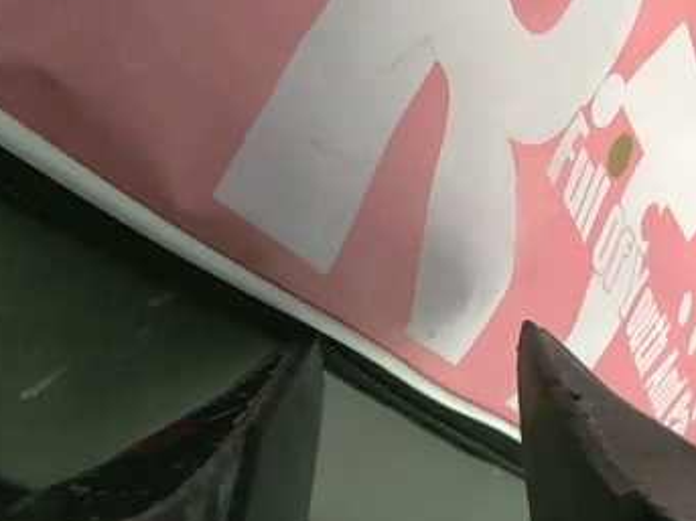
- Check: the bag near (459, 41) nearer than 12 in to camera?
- Yes.
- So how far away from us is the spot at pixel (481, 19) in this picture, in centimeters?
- Close to 14.2 cm.
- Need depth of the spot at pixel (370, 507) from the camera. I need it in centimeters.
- Looks like 20.7 cm.
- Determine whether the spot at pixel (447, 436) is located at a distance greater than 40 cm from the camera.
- No.
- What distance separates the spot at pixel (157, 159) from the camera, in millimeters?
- 112 mm, roughly.
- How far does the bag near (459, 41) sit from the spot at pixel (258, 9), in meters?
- They're about 0.043 m apart.
